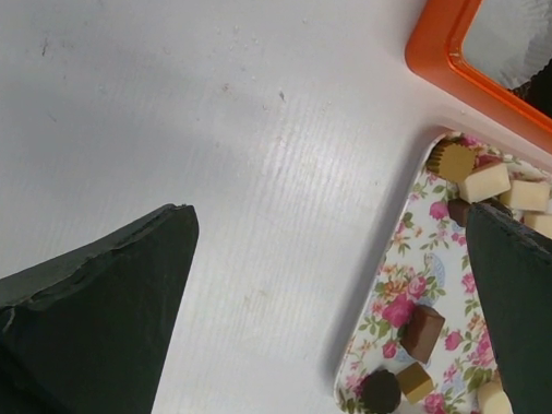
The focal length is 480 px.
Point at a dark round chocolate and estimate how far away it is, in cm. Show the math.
Pixel: (379, 386)
Edges: (362, 391), (400, 391)
Size in pixels = 400 − 362 = 38 px
Actual size ≈ 2.7 cm
Distance = focal length × actual size / size in pixels = 480 × 2.7 / 38 = 34.1 cm
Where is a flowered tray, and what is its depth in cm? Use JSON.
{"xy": [423, 276], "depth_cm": 35.1}
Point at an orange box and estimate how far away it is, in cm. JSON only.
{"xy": [436, 61], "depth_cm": 29.0}
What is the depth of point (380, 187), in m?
0.332
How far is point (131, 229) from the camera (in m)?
0.118
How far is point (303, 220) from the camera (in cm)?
31.7
